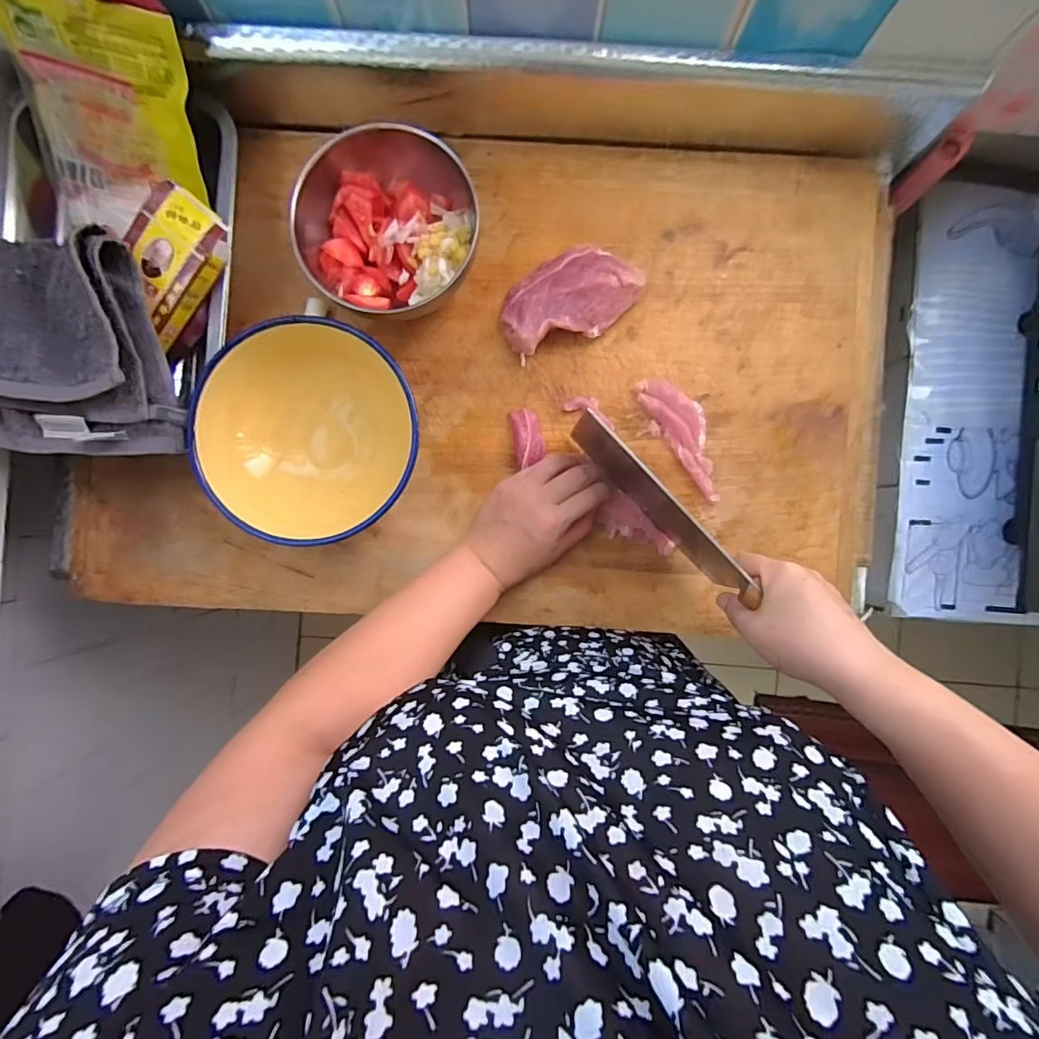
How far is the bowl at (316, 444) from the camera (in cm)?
42.7
